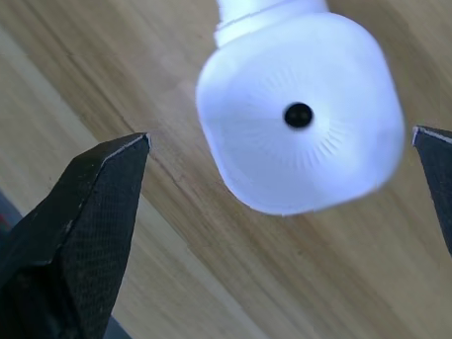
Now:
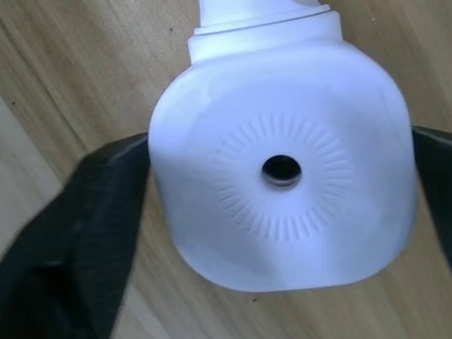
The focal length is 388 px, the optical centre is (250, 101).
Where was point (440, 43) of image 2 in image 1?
[413, 8]
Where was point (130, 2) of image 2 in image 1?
[164, 19]
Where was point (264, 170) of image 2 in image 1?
[285, 118]
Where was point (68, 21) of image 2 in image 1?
[119, 42]
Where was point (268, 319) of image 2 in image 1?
[316, 269]
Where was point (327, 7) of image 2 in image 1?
out of view
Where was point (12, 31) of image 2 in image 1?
[77, 57]
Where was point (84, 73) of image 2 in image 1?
[136, 81]
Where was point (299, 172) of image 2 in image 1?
[313, 114]
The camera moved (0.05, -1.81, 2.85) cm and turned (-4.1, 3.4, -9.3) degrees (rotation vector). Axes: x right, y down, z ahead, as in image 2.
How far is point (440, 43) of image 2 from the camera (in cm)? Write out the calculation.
Same point in image 1: (413, 8)
Lens distortion: small
Without the rotation = (413, 8) rotated by (4.1, -3.4, 9.3) degrees = (404, 7)
Parallax in x = 404 − 440 = -36 px
Pixels from centre = 404 − 250 = 154 px
Depth = (focal length × move right − pixels from centre × move ahead) / parallax = (388 × 0.05 − 154 × 2.85) / (-36) = (19.4 − 438.9) / (-36) = -419.5 / (-36) = 11.7 cm
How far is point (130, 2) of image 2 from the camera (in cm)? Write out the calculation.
Same point in image 1: (164, 19)
Lens distortion: small
Without the rotation = (164, 19) rotated by (4.1, -3.4, 9.3) degrees = (155, -27)
Parallax in y = -27 − 2 = -29 px
Pixels from centre = -27 − 101 = -128 px
Depth = (focal length × move down − pixels from centre × move ahead) / parallax = (388 × (-1.81) − (-128) × 2.85) / (-29) = (-702.28 − (-364.8)) / (-29) = -337.48 / (-29) = 11.6 cm
